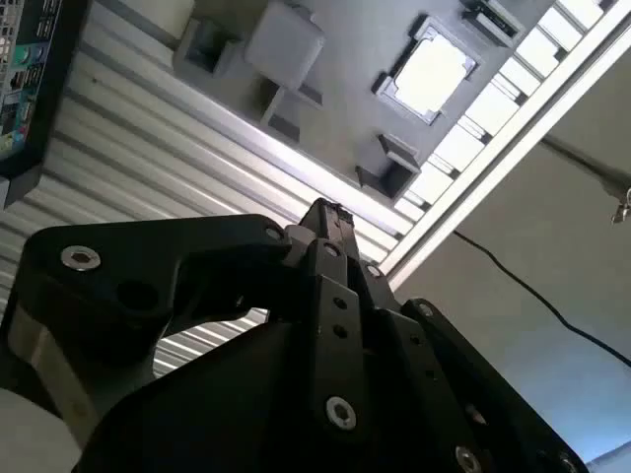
Query: camera to the spot at pixel (357, 433) longer than camera to the spot at pixel (360, 26)?
(A) No
(B) Yes
Result: (A) No
Query: From the camera's point of view, is the spot at pixel (79, 357) or the spot at pixel (397, 43) farther away?
(A) the spot at pixel (397, 43)
(B) the spot at pixel (79, 357)
Result: (A) the spot at pixel (397, 43)
Query: Which one's further back, the spot at pixel (235, 428) or the cpu at (431, 75)?
(A) the cpu at (431, 75)
(B) the spot at pixel (235, 428)
Result: (A) the cpu at (431, 75)
Query: how far is it the spot at pixel (357, 433) to the cpu at (431, 75)
(A) 58.6 cm
(B) 28.6 cm
(C) 120.1 cm
(D) 246.3 cm
Result: (B) 28.6 cm
Query: Camera-to-spot at pixel (458, 83) range?
(A) 30.4 cm
(B) 18.5 cm
Result: (A) 30.4 cm
Query: depth of the spot at pixel (331, 100)
(A) 31.3 cm
(B) 14.9 cm
Result: (A) 31.3 cm
Query: Measure how far the spot at pixel (235, 428) and the spot at pixel (458, 83) are from each other.
(A) 45.3 cm
(B) 31.3 cm
(C) 21.5 cm
(D) 65.8 cm
Result: (B) 31.3 cm
